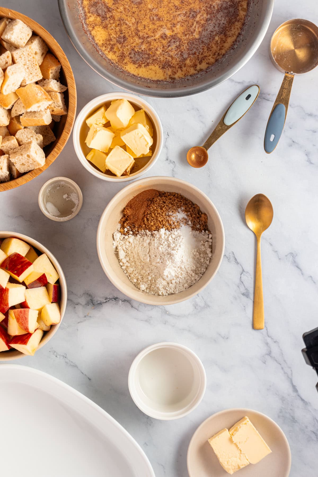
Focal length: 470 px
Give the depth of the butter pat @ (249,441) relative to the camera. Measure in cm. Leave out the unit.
51.1

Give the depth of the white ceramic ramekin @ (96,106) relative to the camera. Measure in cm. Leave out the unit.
48.7

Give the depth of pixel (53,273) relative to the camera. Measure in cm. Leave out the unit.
47.4

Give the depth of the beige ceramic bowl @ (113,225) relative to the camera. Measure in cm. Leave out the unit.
49.9

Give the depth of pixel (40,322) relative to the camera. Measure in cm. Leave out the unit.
46.9

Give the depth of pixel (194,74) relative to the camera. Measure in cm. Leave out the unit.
49.0

